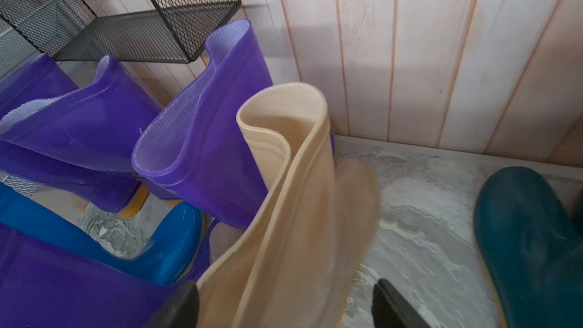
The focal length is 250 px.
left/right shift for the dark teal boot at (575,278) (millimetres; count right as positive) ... +234
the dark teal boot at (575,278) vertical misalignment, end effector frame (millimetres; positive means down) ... +89
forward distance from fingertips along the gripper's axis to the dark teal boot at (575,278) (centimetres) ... 7.9
